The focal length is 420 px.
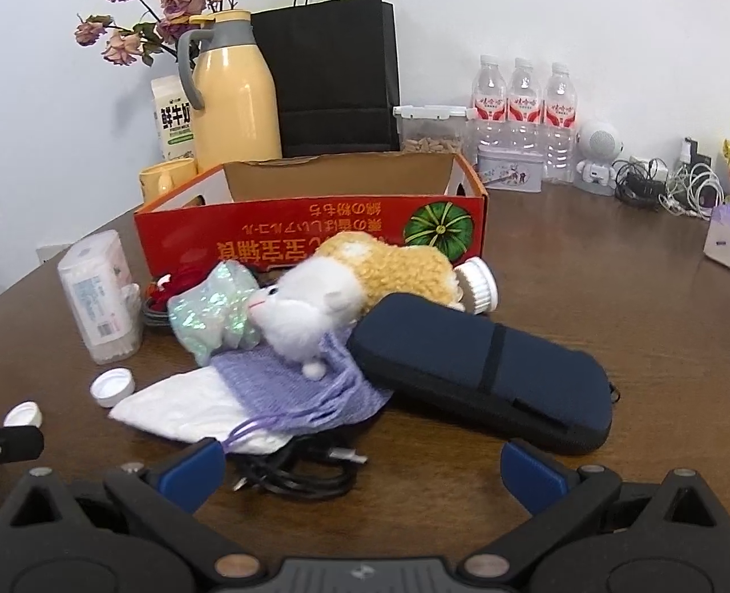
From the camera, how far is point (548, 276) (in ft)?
1.19

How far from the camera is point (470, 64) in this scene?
0.67 metres

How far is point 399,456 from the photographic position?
195mm

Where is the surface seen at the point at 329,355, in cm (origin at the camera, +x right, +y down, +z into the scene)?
(-1.7, 2.8, 20.1)

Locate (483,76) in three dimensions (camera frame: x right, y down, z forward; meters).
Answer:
(0.207, -0.397, 0.666)

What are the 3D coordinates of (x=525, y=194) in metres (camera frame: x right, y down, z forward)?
(0.250, -0.164, 0.621)

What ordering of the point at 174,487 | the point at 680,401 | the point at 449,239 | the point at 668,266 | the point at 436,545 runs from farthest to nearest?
the point at 668,266, the point at 449,239, the point at 680,401, the point at 436,545, the point at 174,487

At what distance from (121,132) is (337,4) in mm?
642

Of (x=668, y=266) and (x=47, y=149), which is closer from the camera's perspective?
(x=668, y=266)

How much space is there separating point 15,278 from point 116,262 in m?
1.55

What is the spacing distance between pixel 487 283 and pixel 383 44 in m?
0.50

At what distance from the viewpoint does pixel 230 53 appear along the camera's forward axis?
0.54 metres

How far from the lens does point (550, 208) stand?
56.3 centimetres

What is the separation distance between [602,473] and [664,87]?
0.84m

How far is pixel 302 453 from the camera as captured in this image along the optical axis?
18.4cm

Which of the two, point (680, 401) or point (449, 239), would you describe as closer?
point (680, 401)

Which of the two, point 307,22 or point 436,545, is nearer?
point 436,545

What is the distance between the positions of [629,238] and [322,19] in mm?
575

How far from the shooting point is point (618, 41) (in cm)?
57.1

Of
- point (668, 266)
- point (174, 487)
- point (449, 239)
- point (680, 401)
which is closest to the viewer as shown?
point (174, 487)

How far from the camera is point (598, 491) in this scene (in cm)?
7.1

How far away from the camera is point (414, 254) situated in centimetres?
27.6

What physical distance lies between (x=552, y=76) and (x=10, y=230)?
1.70 m
